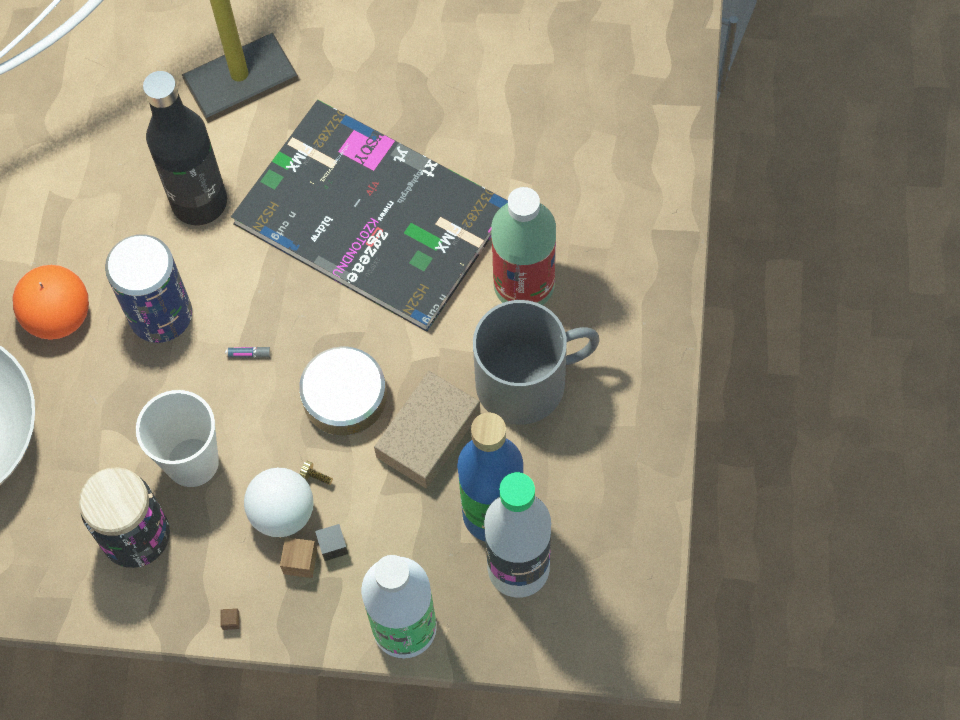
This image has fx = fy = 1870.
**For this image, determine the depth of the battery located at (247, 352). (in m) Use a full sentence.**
The battery located at (247, 352) sits 1.89 metres from the camera.

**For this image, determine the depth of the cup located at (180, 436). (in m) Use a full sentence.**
The cup located at (180, 436) sits 1.85 metres from the camera.

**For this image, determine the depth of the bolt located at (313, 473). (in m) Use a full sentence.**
The bolt located at (313, 473) sits 1.83 metres from the camera.

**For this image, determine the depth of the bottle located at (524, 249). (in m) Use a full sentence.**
The bottle located at (524, 249) sits 1.79 metres from the camera.

